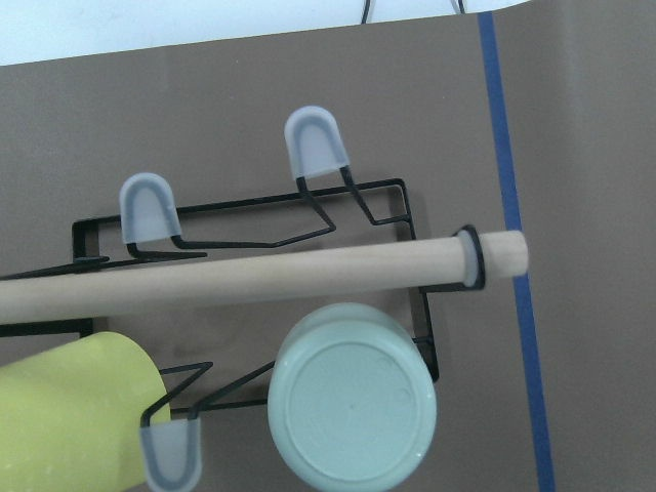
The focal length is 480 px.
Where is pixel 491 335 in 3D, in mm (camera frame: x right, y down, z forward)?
(109, 58, 318)

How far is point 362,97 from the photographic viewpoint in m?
0.341

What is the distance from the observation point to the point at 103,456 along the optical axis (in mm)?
188

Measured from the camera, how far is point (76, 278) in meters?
0.157

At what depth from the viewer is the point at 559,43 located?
13.21 inches

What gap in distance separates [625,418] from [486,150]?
0.198m

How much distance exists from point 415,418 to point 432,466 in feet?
0.576

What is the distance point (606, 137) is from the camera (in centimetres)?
32.6

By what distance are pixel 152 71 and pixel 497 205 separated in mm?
269

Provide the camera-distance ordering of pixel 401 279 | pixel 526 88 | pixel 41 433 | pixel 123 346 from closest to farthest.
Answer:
1. pixel 401 279
2. pixel 41 433
3. pixel 123 346
4. pixel 526 88

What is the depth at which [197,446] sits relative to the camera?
0.169m

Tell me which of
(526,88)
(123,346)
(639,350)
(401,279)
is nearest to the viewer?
(401,279)

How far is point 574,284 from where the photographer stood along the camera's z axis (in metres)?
0.318

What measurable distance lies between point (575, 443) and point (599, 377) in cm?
4.5

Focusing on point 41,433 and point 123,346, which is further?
point 123,346

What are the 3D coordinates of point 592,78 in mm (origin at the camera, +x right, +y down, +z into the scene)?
(185, -119, 331)

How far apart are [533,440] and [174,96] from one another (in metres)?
0.344

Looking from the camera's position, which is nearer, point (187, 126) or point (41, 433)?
point (41, 433)

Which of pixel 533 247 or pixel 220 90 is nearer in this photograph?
pixel 533 247

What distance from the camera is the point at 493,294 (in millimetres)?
320

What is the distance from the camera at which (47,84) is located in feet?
1.177

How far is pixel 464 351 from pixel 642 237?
141mm

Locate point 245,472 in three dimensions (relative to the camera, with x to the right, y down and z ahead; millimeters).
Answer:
(-55, 150, 319)
